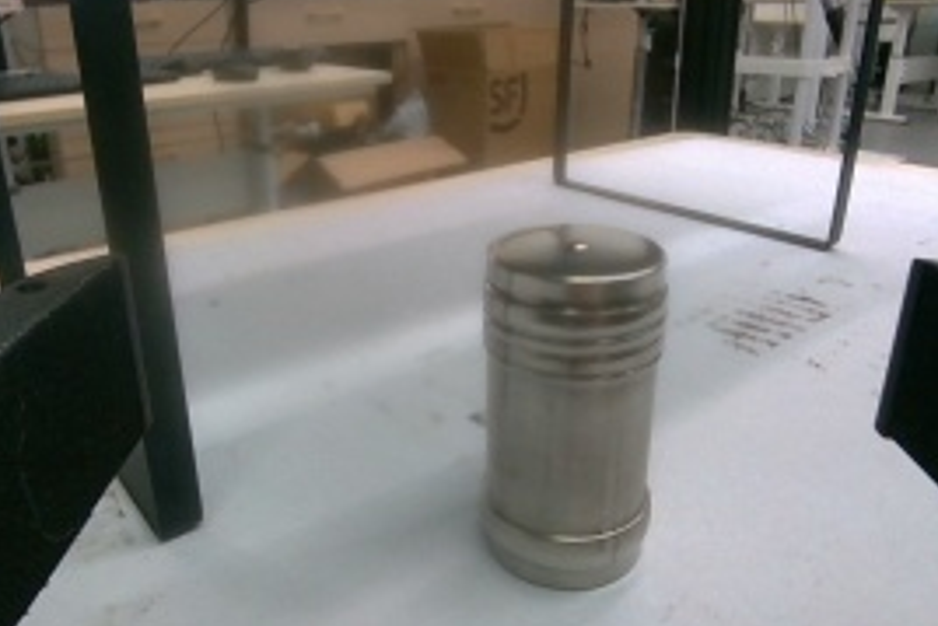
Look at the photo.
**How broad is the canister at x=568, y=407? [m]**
Best guess: 0.038 m.

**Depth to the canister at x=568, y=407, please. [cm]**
I'd estimate 16.4 cm.

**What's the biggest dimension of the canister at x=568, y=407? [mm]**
It measures roughly 86 mm.

